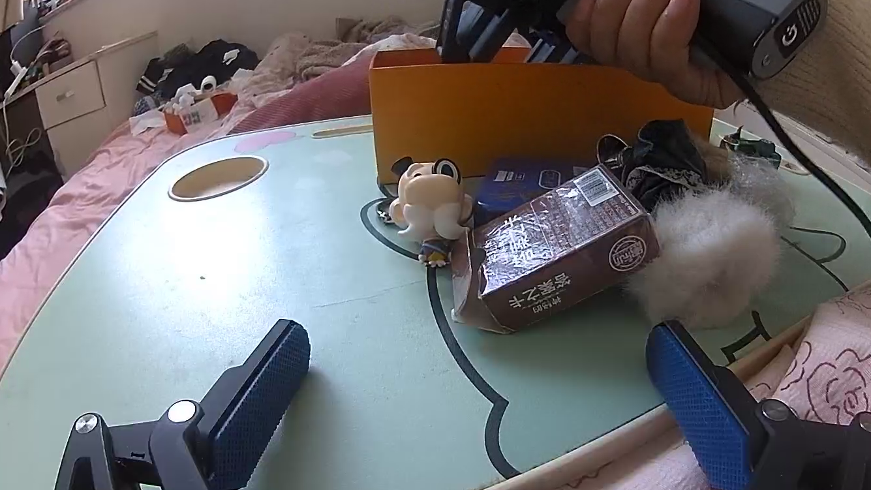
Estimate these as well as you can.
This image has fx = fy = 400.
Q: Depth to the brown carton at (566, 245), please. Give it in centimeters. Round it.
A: 12 centimeters
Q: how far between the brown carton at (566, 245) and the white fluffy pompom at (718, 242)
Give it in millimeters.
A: 49 millimeters
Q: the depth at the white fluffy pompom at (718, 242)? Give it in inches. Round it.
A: 4 inches
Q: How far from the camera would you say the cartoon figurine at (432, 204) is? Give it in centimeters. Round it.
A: 15 centimeters
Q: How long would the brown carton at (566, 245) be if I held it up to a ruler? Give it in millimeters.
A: 66 millimeters
